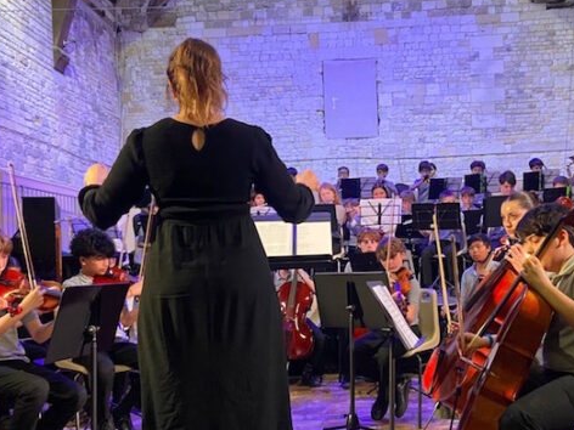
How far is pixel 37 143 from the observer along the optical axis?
11.4m

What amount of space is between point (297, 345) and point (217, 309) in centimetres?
367

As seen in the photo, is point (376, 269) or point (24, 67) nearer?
point (376, 269)

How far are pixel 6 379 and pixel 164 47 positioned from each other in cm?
1248

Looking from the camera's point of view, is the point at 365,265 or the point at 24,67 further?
the point at 24,67

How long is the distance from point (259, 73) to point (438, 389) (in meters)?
12.5

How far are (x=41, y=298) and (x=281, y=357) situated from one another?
5.71 ft

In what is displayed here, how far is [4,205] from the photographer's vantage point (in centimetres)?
998

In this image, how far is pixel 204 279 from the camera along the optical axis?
2124 mm

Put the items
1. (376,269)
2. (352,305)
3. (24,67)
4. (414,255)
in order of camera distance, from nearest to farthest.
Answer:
(352,305) → (376,269) → (414,255) → (24,67)

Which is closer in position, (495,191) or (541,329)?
(541,329)

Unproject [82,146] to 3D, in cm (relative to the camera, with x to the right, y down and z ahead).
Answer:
(-385, -129, 1333)

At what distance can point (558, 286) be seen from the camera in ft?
8.65

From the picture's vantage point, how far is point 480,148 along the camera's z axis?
14.2 m

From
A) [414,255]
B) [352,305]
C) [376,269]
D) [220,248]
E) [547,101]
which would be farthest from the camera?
[547,101]

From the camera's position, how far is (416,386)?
6.11 meters

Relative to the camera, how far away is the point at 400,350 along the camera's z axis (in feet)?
14.5

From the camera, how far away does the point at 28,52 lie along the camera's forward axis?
11.3 m

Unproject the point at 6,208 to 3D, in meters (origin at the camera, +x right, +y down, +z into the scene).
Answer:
(-3.96, -0.09, 10.07)

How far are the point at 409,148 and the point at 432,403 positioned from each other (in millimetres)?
9640

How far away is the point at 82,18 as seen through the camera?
1359 cm

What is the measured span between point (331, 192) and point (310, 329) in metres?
3.45

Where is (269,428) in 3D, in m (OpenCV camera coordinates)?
(-0.06, 0.69, 2.20)
